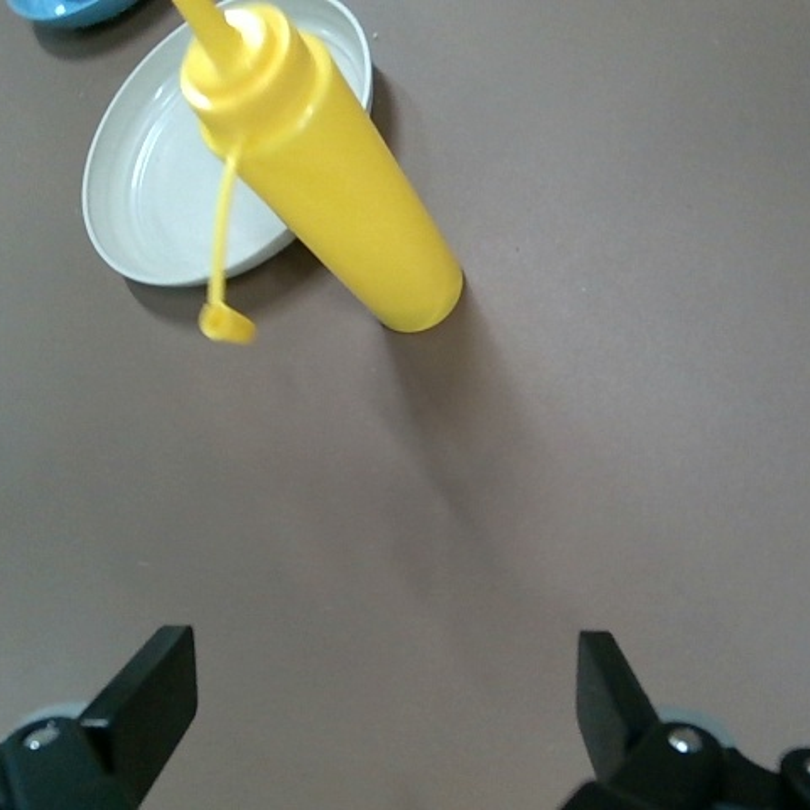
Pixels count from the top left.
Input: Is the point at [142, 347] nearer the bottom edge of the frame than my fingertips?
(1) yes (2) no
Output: (2)
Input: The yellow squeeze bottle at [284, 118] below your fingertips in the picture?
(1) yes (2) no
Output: (2)
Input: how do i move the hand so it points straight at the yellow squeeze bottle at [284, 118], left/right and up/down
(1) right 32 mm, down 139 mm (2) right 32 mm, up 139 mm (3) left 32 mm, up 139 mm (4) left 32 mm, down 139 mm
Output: (3)
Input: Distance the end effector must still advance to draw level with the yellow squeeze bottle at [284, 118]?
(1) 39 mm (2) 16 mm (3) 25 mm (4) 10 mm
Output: (1)
